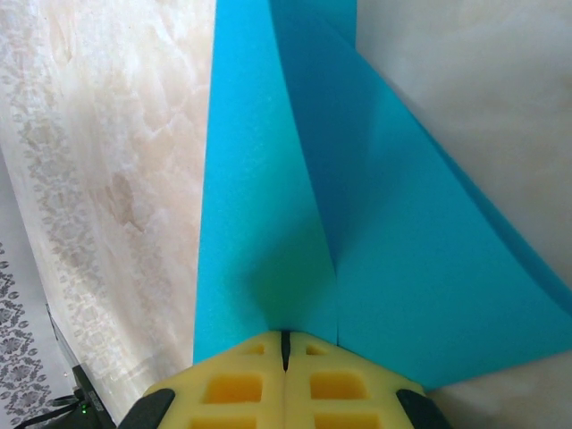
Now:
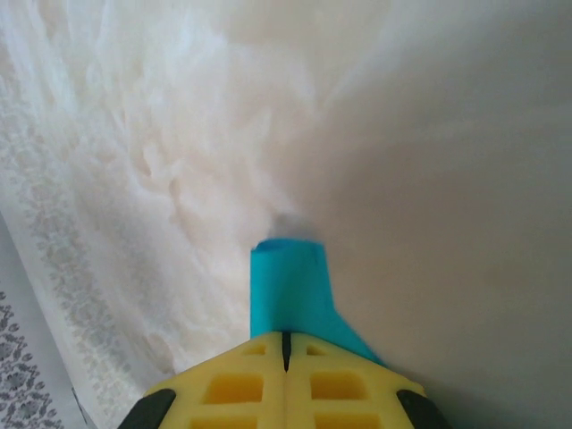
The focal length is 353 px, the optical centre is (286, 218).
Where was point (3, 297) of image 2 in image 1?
out of view
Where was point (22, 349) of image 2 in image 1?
out of view
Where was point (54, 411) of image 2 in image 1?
[25, 323]
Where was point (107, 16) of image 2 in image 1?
out of view
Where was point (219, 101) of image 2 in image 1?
out of view
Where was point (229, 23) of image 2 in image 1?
out of view
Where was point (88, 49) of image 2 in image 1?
out of view
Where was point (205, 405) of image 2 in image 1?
on the gripper
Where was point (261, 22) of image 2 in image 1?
out of view
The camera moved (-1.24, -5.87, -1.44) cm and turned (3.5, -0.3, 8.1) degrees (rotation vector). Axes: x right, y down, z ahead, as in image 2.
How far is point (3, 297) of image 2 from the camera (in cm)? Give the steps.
Same point in image 1: out of view, so can't triangulate
Estimated depth ≈ 57.6 cm
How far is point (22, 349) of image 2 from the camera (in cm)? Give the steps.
Same point in image 1: out of view, so can't triangulate
Estimated depth ≈ 59.7 cm
